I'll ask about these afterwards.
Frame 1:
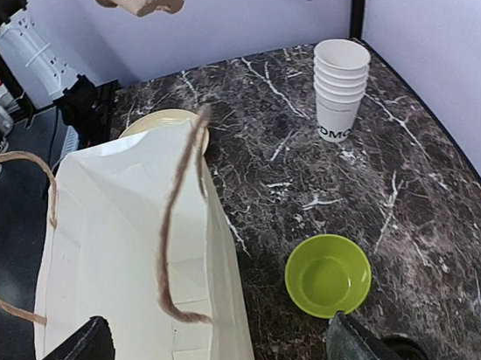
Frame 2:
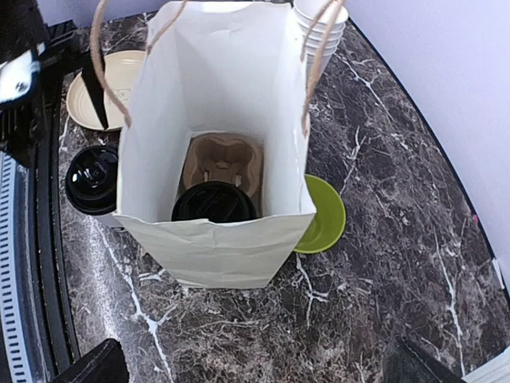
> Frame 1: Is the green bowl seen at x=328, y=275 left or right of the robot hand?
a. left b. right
b
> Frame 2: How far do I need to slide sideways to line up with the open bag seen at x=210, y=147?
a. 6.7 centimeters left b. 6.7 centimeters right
a
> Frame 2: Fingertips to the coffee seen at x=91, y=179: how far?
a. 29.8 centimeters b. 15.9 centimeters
a
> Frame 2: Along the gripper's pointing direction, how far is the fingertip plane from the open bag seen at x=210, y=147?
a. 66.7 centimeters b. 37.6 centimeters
b
